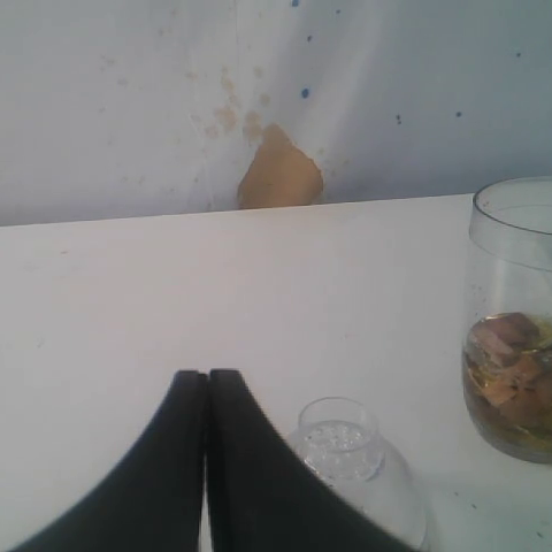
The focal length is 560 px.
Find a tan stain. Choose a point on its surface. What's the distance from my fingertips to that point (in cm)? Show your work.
Where the fingertips would meet: at (204, 401), depth ~ 12.0 cm
Tan stain: at (282, 178), depth ~ 69.8 cm
Forward = object depth - fingertip depth = 69.8 - 12.0 = 57.8 cm
Right of the fingertips ~ 10.4 cm
Down from the fingertips ~ -12.0 cm
Distance = sqrt(forward**2 + right**2 + down**2) = sqrt(57.8**2 + 10.4**2 + (-12.0)**2) = 59.9 cm
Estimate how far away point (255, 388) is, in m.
0.412
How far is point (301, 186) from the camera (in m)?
0.697
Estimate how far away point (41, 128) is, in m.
0.678
